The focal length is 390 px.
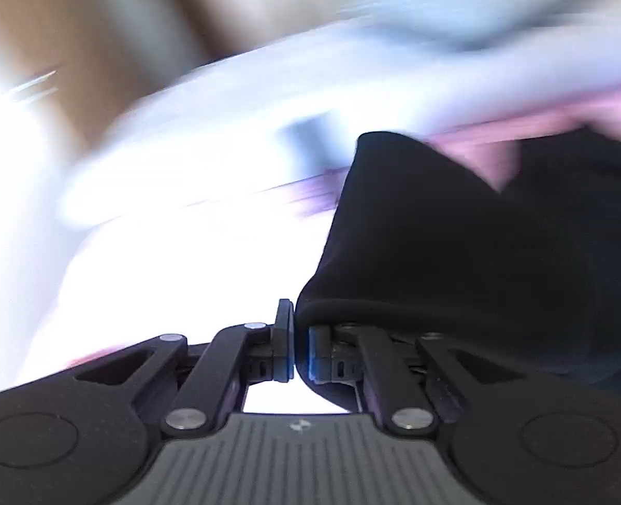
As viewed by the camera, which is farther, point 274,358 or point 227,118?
point 227,118

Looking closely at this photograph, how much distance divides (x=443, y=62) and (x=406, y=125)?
121 millimetres

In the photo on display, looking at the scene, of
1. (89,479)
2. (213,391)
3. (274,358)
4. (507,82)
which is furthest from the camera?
(507,82)

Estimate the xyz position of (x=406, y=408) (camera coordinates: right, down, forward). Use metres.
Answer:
(0.018, 0.029, 0.066)

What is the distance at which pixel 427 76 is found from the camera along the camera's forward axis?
0.535 meters

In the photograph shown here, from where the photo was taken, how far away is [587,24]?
1.373ft

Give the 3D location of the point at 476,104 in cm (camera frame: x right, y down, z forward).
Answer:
(25.3, -21.9, 51.7)

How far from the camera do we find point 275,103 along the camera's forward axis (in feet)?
2.113

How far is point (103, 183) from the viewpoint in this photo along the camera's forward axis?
85.2 centimetres

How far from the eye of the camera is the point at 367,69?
57.7 cm

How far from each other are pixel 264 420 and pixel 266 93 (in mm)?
677

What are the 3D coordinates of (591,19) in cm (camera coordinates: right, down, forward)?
(46.0, -36.3, 41.4)

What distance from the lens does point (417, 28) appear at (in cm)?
55.2

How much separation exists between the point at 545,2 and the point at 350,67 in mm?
365

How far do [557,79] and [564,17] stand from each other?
117 millimetres

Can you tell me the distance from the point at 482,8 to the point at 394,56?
175 millimetres

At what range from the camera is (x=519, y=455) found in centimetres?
5.0

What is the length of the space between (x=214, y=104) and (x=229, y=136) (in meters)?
0.091

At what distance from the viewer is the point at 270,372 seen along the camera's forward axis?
0.347ft

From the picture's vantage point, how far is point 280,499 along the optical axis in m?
0.047

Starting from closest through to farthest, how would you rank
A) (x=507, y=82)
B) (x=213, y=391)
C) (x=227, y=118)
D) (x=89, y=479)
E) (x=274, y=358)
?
(x=89, y=479) < (x=213, y=391) < (x=274, y=358) < (x=507, y=82) < (x=227, y=118)

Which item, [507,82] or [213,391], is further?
[507,82]

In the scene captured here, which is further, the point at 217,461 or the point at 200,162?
the point at 200,162
